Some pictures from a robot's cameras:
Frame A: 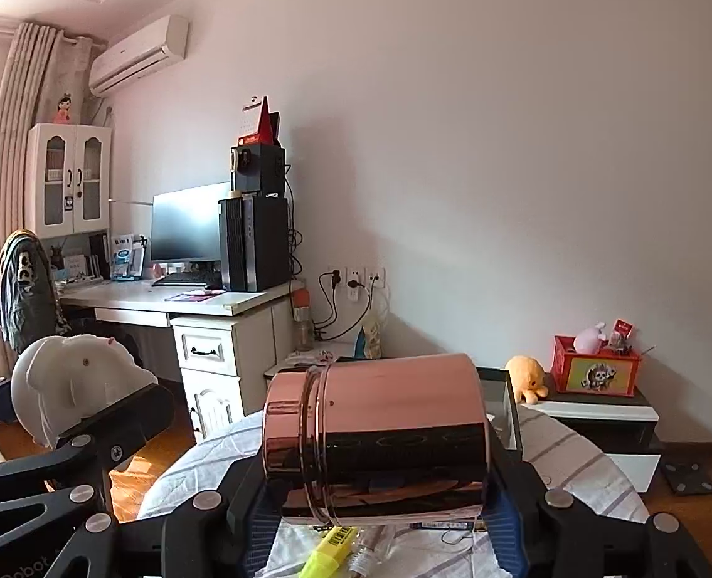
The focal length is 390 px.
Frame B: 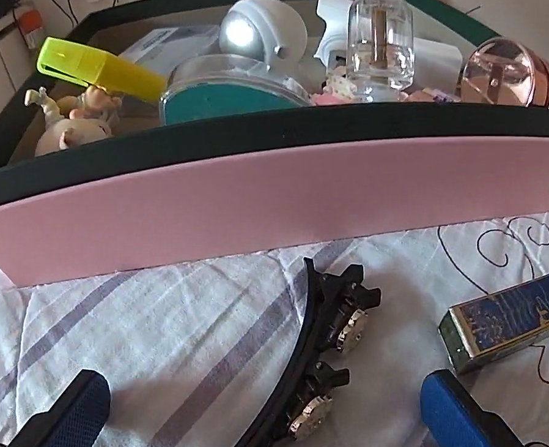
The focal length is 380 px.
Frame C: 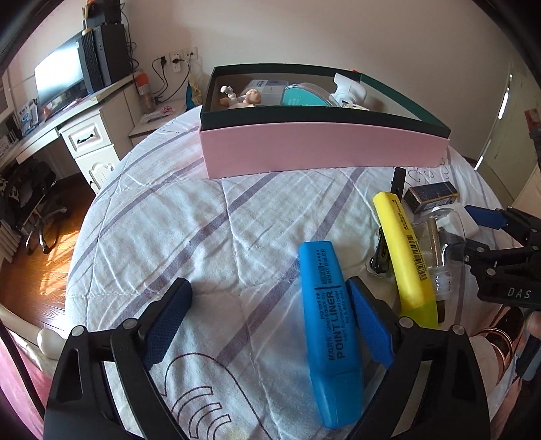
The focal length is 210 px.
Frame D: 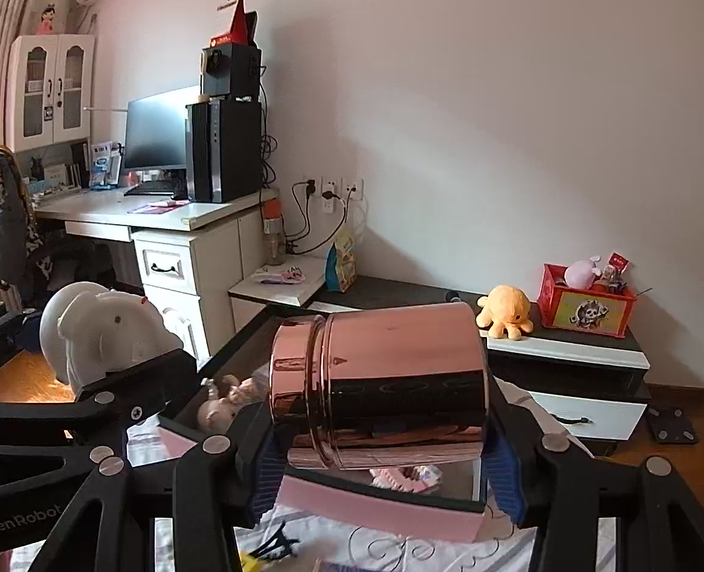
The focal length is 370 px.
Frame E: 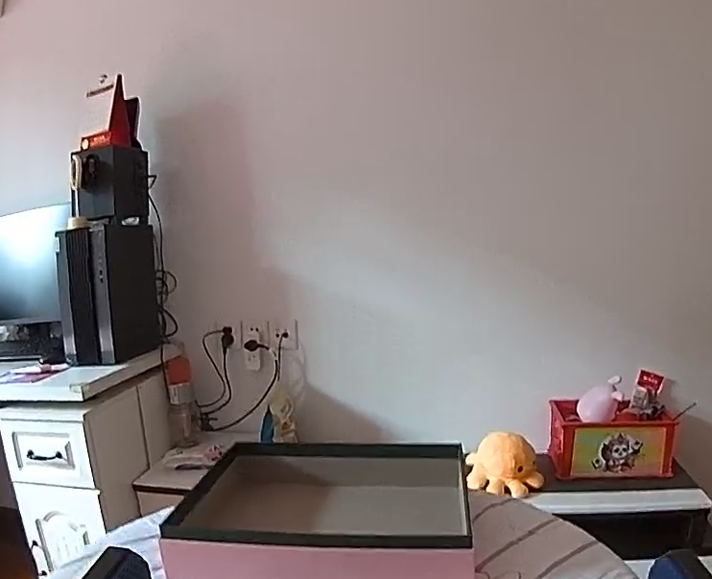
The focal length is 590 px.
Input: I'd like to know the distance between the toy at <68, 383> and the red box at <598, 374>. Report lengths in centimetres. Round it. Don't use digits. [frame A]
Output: one hundred fifty centimetres
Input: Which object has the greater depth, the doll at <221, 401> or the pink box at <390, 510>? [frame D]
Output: the doll
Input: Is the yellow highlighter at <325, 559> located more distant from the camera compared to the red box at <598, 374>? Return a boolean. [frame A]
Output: false
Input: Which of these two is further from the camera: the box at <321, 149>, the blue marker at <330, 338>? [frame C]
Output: the box
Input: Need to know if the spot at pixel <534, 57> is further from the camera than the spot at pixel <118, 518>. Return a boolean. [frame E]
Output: true
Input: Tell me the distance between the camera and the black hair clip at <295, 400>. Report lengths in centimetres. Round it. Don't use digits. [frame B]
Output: ten centimetres
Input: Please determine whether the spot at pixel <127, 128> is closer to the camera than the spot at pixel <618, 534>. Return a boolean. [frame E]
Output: false
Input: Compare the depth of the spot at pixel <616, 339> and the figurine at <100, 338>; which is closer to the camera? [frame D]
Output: the figurine at <100, 338>
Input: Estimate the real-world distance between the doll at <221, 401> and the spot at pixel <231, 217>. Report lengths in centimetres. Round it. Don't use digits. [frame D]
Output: one hundred five centimetres
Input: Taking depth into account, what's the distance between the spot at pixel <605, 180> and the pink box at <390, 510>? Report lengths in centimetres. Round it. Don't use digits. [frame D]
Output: one hundred thirty-five centimetres
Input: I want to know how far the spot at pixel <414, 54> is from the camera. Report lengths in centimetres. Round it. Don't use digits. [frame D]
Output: one hundred sixteen centimetres
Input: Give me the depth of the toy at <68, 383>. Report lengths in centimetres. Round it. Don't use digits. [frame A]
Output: ten centimetres
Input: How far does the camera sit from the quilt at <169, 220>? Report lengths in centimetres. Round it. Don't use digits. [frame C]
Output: fourteen centimetres
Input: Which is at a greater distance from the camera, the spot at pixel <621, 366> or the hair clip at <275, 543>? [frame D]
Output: the spot at pixel <621, 366>
